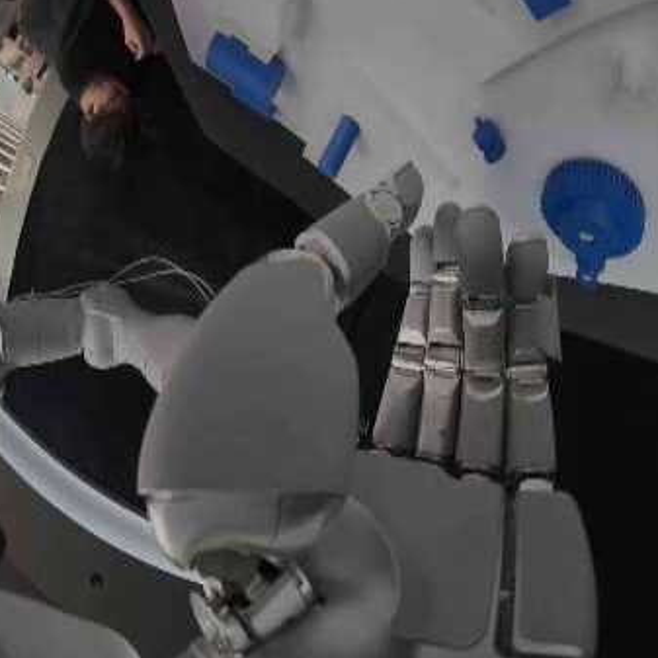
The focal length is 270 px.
Guess how far the blue gear at <594, 209> is from the lens. (in mm) Reply in plain English.
Answer: Looking through the camera, the blue gear at <594, 209> is about 80 mm away.
Determine whether the point at <461, 73> or the point at <500, 192> is closer to the camera. Reply in plain English.
Answer: Depth-wise, of the point at <461, 73> and the point at <500, 192>, the nearer is the point at <461, 73>.
Hey, which is nearer the camera, the point at <594, 211> or the point at <276, 86>? Reply in plain English.
Answer: The point at <594, 211> and the point at <276, 86> differ in depth, and the closer of them is the point at <594, 211>.
The point at <317, 59> further away than the point at <352, 4>?
Answer: Yes
What distance separates the point at <270, 63> from the camera, in mm? Reply in plain English.
Answer: The distance between the camera and the point at <270, 63> comes out to 161 mm.
distance the point at <461, 73> and the blue gear at <594, 209>
(in mm) Reply in plain English.
Answer: The distance of the point at <461, 73> from the blue gear at <594, 209> is about 86 mm.
How far is the point at <270, 63> from the point at <317, 59>, in mm? Reply in plain English.
Answer: Straight-line distance, the point at <270, 63> to the point at <317, 59>: 42 mm.
